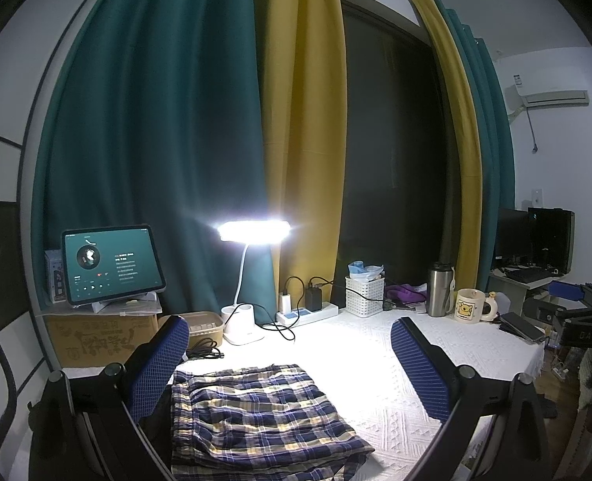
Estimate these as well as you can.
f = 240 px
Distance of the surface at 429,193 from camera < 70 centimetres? No.
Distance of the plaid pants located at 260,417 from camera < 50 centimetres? Yes.
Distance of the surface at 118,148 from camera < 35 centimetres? No.
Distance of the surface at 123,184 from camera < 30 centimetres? No.
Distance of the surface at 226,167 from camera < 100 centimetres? Yes.
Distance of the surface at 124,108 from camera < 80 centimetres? Yes.
